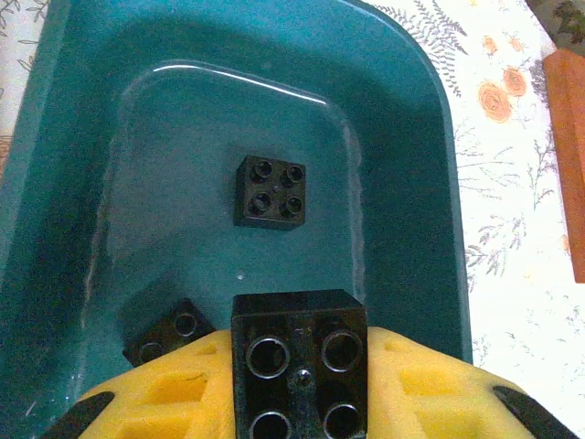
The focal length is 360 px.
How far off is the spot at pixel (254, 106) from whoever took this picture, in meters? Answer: around 0.200m
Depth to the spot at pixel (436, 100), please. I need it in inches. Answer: around 6.7in
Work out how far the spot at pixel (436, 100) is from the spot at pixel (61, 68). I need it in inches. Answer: around 6.1in
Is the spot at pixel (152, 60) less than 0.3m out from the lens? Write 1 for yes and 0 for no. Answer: 1
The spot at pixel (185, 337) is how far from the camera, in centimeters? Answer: around 14.3cm
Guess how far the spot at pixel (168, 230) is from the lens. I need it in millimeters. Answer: around 168mm
